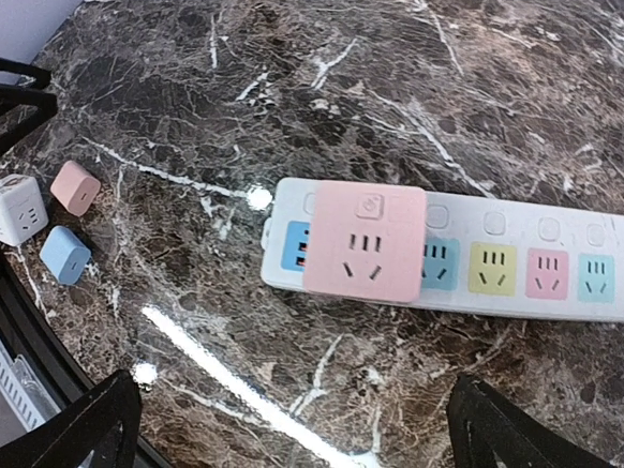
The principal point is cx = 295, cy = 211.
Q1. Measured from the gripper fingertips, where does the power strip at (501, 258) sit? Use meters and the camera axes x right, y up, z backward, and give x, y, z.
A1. [0.136, 0.021, -0.122]

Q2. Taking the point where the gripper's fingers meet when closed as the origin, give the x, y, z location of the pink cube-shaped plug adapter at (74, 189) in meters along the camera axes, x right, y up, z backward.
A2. [-0.216, 0.074, -0.223]

